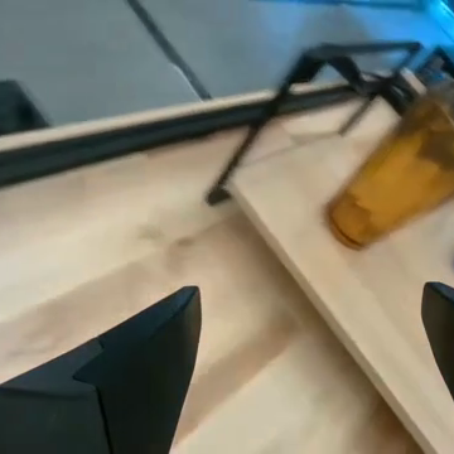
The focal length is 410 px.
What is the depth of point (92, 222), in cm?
32.5
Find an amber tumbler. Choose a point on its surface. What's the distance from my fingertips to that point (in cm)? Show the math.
Where the fingertips would meet: at (310, 302), depth ≈ 11.0 cm
Amber tumbler: at (447, 149), depth ≈ 29.7 cm
Forward = object depth − fingertip depth = 29.7 − 11.0 = 18.7 cm
Right of the fingertips ≈ 11.7 cm
Down from the fingertips ≈ -7.9 cm
Straight-line distance = √(forward² + right² + down²) = √(18.7² + 11.7² + (-7.9)²) = 23.4 cm
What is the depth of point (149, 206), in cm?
36.0
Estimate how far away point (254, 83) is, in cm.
203.7
